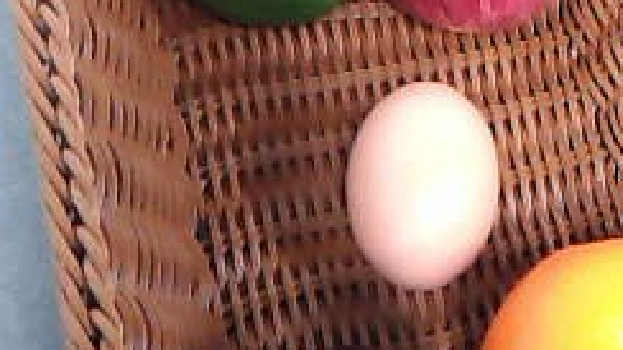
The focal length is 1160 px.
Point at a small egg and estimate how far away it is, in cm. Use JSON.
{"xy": [422, 175], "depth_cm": 31.5}
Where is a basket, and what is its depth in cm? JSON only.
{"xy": [195, 131], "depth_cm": 35.3}
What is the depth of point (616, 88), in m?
0.366
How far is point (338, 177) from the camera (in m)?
0.355
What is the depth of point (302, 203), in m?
0.350
